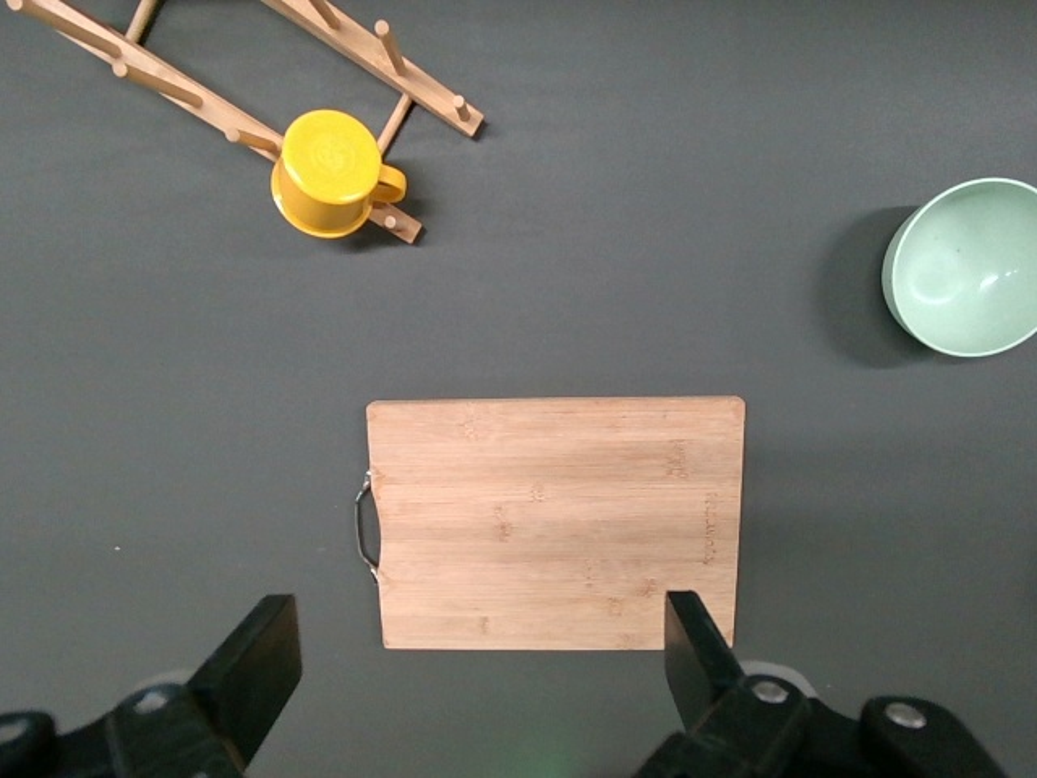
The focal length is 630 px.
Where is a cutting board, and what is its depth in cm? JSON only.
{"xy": [541, 522], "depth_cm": 57.0}
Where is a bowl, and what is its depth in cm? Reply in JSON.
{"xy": [960, 268], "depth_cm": 52.4}
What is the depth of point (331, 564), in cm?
59.6
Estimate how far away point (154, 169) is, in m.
0.535
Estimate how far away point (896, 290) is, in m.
0.488
